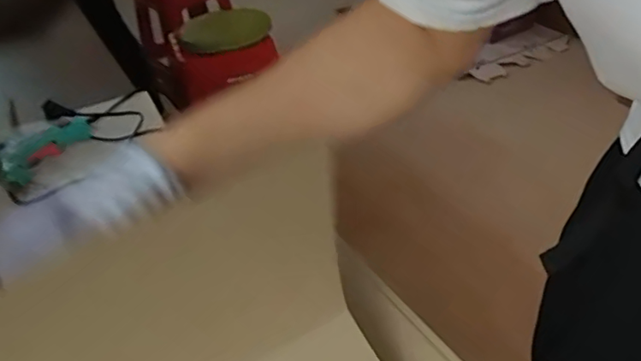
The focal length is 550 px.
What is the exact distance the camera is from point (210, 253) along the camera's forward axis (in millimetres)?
302

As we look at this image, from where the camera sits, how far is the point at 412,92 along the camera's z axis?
1.194ft

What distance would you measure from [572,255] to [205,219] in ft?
1.194

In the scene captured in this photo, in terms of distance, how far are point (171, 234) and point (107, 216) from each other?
0.035m

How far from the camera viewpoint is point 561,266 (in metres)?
0.515

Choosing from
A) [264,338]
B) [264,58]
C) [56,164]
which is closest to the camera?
[264,338]

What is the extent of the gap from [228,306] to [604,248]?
0.329m

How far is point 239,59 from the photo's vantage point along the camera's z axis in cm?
158.2

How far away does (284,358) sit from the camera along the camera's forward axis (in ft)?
1.153

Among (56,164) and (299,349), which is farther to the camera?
(56,164)

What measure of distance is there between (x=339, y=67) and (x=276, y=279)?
0.132 m

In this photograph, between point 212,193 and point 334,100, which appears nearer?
point 212,193

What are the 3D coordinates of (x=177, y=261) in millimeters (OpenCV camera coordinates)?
(-75, 42, 295)

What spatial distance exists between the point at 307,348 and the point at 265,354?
2.7cm

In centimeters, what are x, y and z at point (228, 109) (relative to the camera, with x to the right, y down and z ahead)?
(-5.0, -3.9, 30.7)

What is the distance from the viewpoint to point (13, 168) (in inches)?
25.69

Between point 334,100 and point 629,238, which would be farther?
point 629,238

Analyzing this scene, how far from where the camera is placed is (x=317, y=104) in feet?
1.027

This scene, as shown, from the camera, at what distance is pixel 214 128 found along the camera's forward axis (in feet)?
0.959

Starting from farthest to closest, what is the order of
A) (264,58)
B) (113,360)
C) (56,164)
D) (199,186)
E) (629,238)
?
(264,58) > (56,164) > (629,238) > (113,360) > (199,186)

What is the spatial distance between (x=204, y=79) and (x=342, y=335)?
1225 millimetres

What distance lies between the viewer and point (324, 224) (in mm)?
326

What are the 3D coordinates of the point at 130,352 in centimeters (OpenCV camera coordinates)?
(-10.3, 9.3, 30.6)
